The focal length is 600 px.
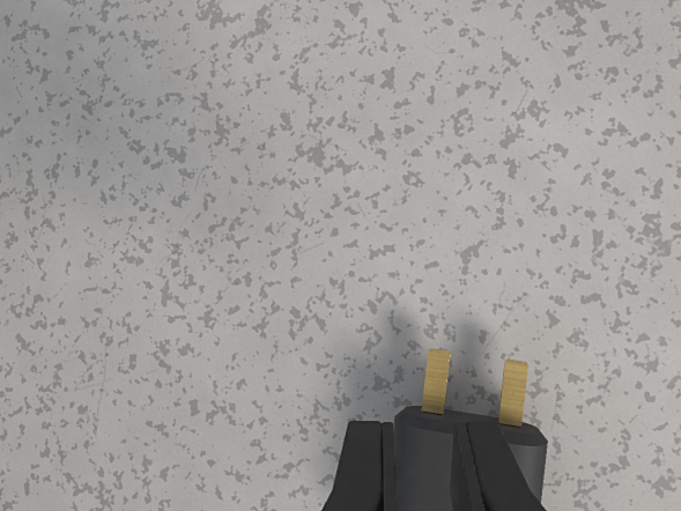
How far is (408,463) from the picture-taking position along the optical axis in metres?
0.166

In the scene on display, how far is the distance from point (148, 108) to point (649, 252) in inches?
6.64

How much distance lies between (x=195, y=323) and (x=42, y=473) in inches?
3.03

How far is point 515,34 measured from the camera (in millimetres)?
185

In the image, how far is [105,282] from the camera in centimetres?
21.1

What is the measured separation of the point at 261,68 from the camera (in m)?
0.202

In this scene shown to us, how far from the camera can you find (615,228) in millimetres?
176

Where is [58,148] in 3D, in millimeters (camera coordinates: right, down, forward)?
(-100, -38, 217)

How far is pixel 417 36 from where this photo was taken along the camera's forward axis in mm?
191

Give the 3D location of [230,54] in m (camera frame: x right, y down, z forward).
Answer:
(-0.037, -0.068, 0.205)

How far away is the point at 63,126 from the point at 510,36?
0.156 meters

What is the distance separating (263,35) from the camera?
20.2 centimetres

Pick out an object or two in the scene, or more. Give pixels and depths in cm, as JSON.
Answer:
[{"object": "plug", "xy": [434, 445], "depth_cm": 16.4}]

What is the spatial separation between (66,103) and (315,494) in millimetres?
159

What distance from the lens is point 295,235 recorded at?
0.197 metres
